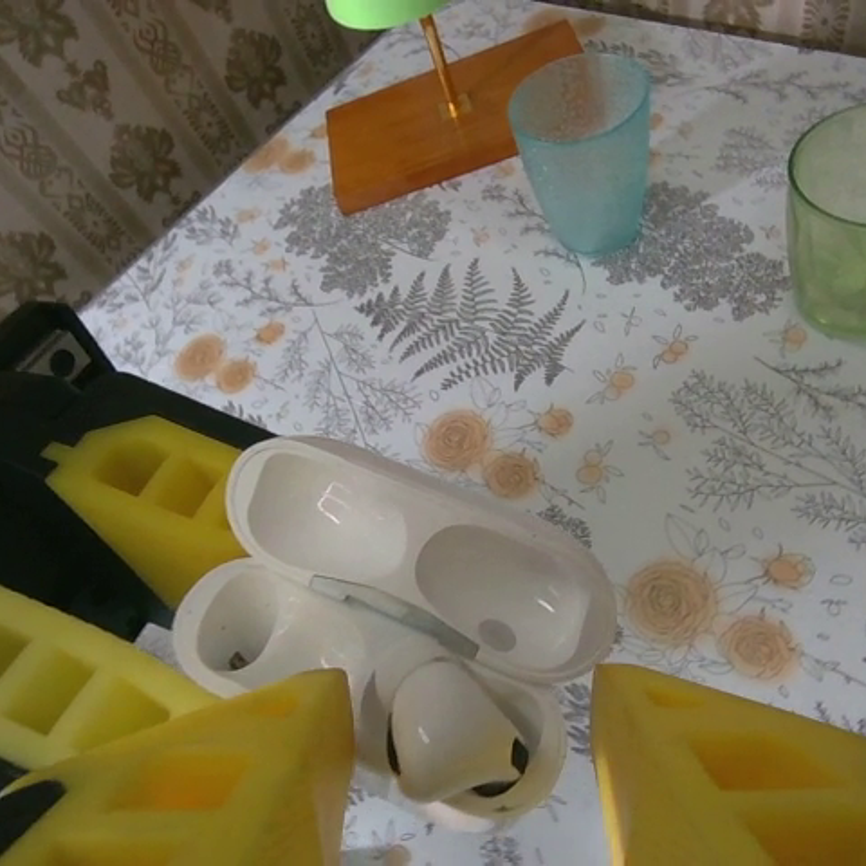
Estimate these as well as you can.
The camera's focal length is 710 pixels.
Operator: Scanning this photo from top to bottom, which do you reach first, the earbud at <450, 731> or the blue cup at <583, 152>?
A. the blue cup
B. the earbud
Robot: A
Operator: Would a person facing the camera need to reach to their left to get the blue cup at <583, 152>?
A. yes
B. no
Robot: A
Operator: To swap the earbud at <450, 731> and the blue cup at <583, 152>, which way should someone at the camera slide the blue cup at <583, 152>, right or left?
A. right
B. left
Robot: B
